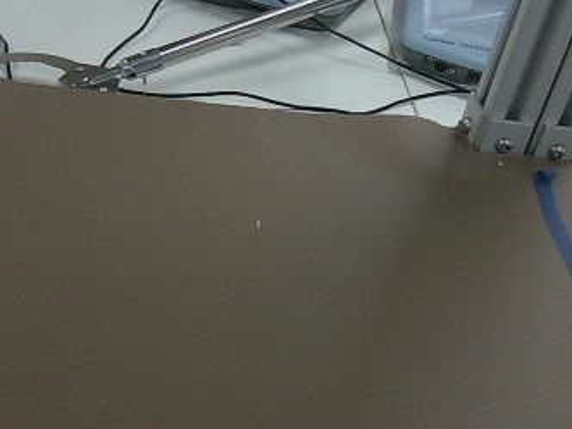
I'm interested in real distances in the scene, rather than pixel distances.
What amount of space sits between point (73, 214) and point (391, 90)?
1.468 feet

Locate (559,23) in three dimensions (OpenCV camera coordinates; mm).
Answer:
(145, -102, 423)

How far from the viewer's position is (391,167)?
17.63 inches

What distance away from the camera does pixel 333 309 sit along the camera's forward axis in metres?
0.352

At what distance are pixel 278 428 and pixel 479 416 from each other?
0.268 ft

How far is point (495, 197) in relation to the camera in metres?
0.441

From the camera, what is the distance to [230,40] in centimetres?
71.0

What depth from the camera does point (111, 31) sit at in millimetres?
758

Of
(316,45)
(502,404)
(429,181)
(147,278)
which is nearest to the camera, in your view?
(502,404)

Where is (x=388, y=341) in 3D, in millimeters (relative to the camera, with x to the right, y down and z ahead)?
(44, 54, 343)

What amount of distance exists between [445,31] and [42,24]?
0.399 m

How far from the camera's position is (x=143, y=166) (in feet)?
1.354

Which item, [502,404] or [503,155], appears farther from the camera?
[503,155]

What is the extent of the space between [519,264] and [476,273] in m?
0.026

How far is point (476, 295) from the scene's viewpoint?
37.5cm

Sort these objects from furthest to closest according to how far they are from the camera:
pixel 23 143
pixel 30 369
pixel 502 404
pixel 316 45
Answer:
pixel 316 45 → pixel 23 143 → pixel 502 404 → pixel 30 369

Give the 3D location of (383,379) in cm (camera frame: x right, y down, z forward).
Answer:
(3.9, 6.6, 32.5)

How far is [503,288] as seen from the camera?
15.06 inches

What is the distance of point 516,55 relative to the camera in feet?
1.421

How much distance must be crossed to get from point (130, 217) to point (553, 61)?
0.243 m

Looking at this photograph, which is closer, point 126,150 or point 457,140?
point 126,150

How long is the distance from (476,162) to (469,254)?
8.3 centimetres

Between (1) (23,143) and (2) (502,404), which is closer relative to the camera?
(2) (502,404)
